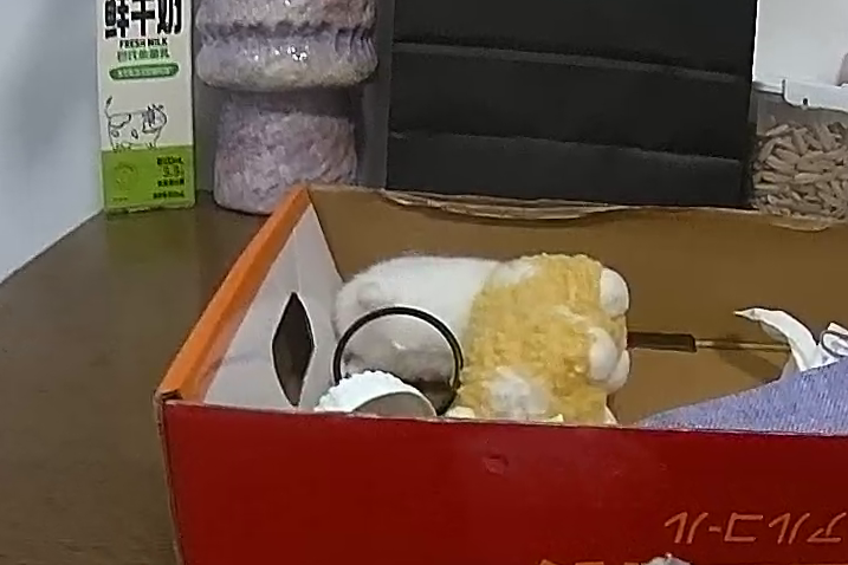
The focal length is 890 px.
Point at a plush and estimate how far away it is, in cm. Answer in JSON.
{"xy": [547, 333], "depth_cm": 29.4}
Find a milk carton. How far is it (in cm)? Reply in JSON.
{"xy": [146, 131], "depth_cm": 61.6}
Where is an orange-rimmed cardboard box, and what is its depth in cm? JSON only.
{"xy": [317, 531], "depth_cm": 20.4}
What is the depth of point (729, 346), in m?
0.427
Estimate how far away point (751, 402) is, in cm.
33.8
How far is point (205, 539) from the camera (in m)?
0.207
